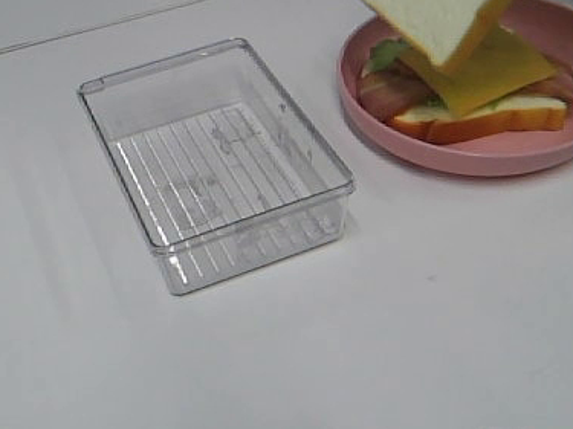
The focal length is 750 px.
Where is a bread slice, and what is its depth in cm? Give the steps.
Location: (517, 113)
Endpoints: (395, 128), (565, 110)
Apparent size = √((565 − 395)² + (128 − 110)²) = 171 px
Real size ≈ 11.9 cm
Distance = focal length × real size / apparent size = 750 × 11.9 / 171 = 52.2 cm
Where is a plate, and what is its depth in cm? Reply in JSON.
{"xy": [561, 31], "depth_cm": 59.7}
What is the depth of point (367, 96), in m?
0.553
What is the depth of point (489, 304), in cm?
45.5
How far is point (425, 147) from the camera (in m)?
0.511
